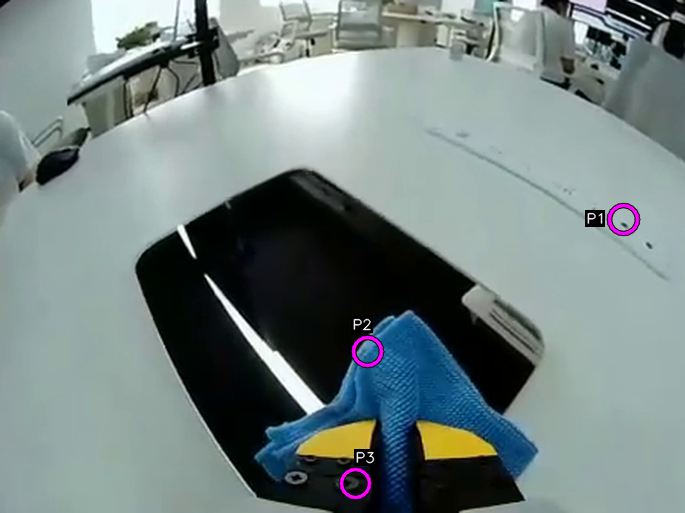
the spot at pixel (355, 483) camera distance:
67 millimeters
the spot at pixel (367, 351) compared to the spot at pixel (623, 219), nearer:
the spot at pixel (367, 351)
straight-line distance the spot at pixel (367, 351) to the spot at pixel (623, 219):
314 millimeters
